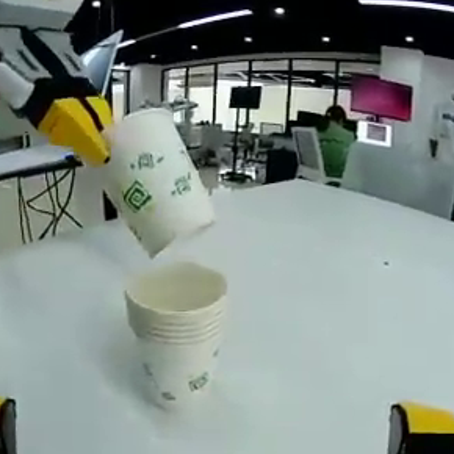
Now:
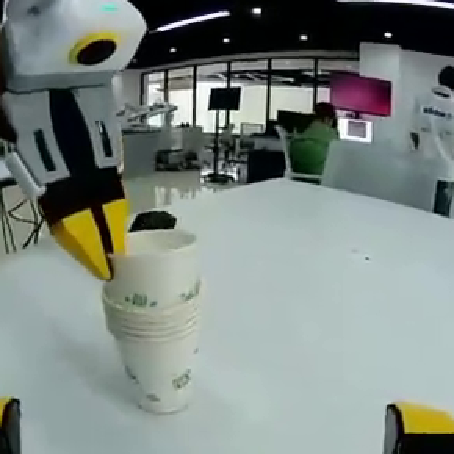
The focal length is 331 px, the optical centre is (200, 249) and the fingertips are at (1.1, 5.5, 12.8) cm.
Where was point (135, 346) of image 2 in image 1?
[154, 345]
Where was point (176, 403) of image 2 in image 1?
[191, 402]
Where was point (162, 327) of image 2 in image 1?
[182, 329]
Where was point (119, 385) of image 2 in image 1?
[136, 382]
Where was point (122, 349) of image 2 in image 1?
[141, 347]
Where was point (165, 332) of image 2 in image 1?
[185, 334]
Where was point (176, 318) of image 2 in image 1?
[197, 321]
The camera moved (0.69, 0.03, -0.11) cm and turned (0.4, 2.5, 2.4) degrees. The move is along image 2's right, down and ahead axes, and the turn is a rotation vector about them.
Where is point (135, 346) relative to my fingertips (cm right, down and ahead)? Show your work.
In image 1: (154, 345)
Lens distortion: small
Corrected for the turn = (154, 345) rotated by (-0.4, -2.5, -2.4) degrees = (143, 350)
Shift in x = 143 - 135 = 8 px, too small to triangulate
Depth by eye: about 21.8 cm
Right of the camera: about -4.5 cm
Down from the camera: about 6.7 cm
From the fingertips = (right, down, depth) - fingertips = (-4.5, 6.7, 21.8) - (1.1, 5.5, 12.8) = (-5.6, 1.2, 9.0) cm
Would closing now pinch that exact spot? no
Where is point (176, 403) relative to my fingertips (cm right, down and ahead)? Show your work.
In image 1: (191, 402)
Lens distortion: too large to triangulate
Depth by eye: about 25.1 cm
Right of the camera: about -2.0 cm
Down from the camera: about 12.6 cm
From the fingertips = (right, down, depth) - fingertips = (-2.0, 12.6, 25.1) - (1.1, 5.5, 12.8) = (-3.1, 7.1, 12.3) cm
Would closing now pinch that exact spot? no
